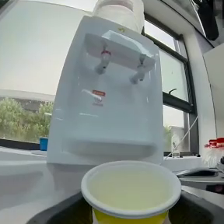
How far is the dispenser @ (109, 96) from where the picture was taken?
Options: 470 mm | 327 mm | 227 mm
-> 327 mm
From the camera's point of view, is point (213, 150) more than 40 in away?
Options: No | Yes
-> No
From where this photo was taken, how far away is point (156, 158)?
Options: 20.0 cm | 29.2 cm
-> 29.2 cm
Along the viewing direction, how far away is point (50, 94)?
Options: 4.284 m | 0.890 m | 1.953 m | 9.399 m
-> 0.890 m
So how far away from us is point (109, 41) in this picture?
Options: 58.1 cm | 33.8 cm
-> 33.8 cm
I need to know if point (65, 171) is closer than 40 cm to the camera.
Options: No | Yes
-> Yes
